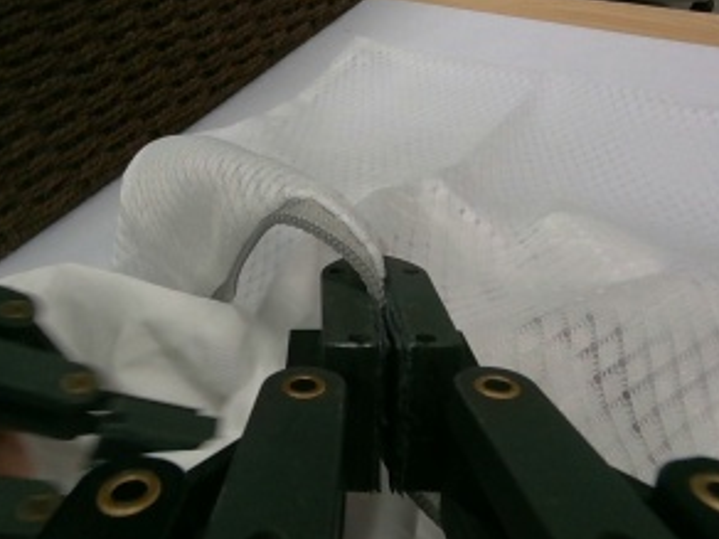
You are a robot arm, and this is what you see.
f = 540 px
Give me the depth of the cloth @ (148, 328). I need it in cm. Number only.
16.7
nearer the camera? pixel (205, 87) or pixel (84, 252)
pixel (84, 252)
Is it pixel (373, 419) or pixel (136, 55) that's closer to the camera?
pixel (373, 419)
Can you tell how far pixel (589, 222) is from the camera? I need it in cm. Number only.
23.4
